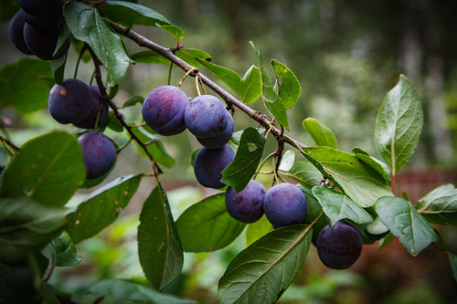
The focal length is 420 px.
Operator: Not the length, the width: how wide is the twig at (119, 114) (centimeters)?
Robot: 0.4 centimeters
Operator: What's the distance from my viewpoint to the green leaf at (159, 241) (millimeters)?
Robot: 272 millimeters
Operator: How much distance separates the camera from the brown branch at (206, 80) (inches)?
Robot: 9.7 inches
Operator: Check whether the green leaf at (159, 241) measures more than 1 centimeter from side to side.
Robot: yes
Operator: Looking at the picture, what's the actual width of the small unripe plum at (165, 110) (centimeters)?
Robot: 2.8 centimeters
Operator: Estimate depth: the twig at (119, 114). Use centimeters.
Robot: 28.0 centimeters
